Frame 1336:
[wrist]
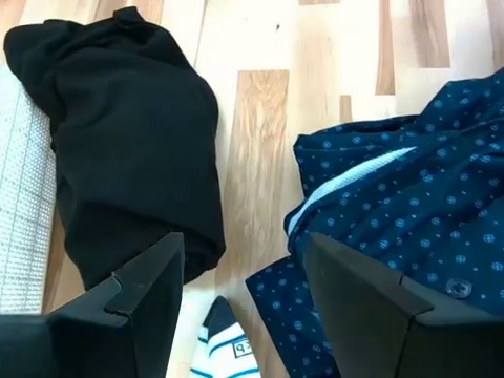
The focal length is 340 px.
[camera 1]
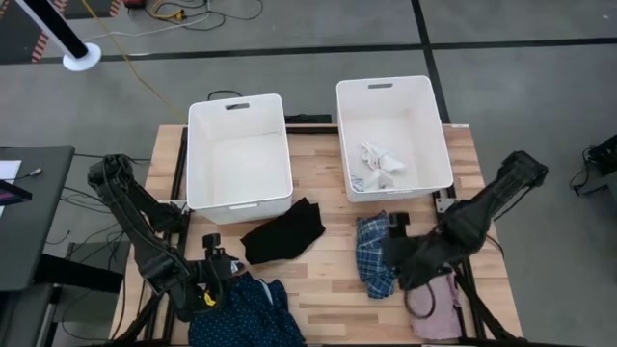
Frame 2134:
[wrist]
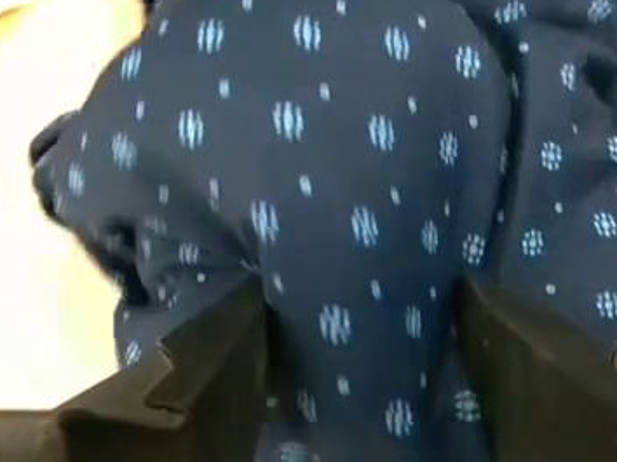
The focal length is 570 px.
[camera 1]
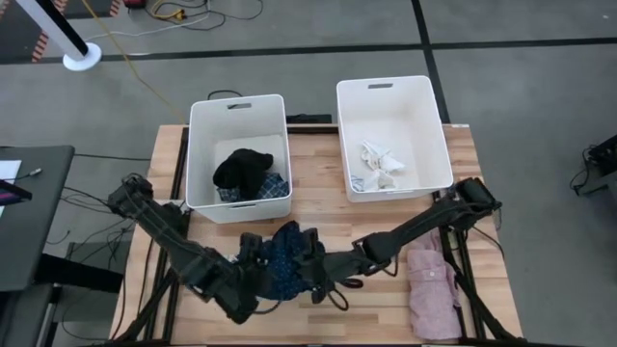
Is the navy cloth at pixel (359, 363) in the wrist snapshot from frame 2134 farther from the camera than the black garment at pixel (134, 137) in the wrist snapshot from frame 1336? no
